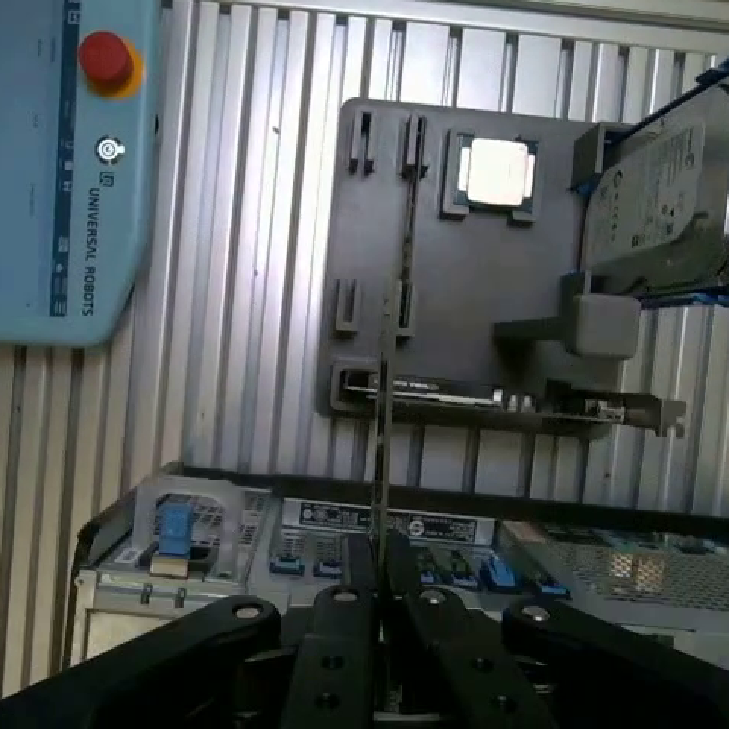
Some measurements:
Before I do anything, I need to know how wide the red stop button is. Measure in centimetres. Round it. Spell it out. Three centimetres.
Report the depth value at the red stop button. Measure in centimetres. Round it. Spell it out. Thirty-five centimetres.
